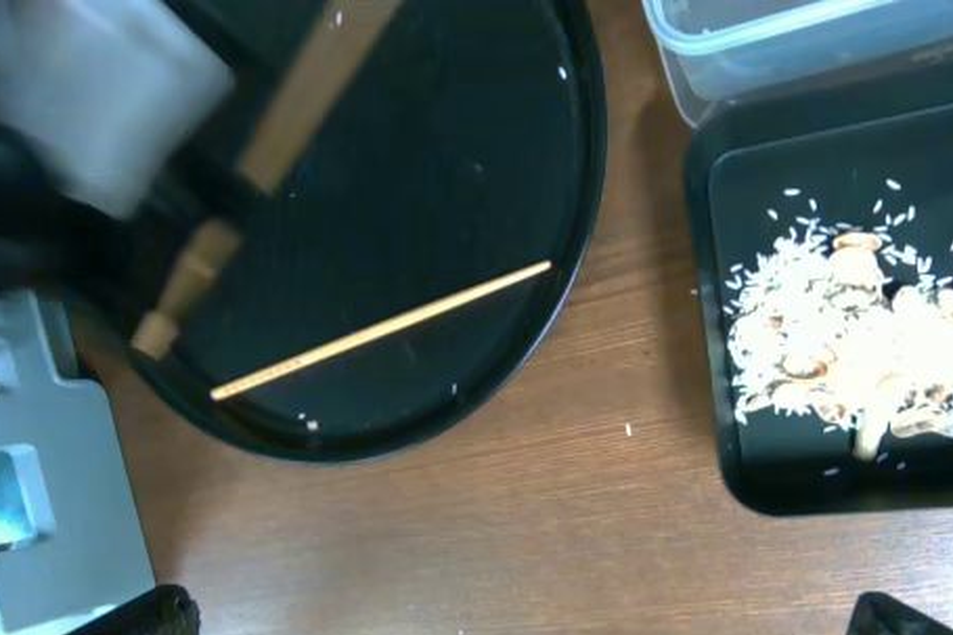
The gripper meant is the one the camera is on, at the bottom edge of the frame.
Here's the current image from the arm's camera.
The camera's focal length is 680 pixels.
Question: Quick one: lateral offset from the jaws to the black tray at (912, 126)? Round it.
Answer: 18cm right, approximately.

Question: What's the remaining forward stroke to the black tray at (912, 126)? Round it.
Answer: 27cm forward.

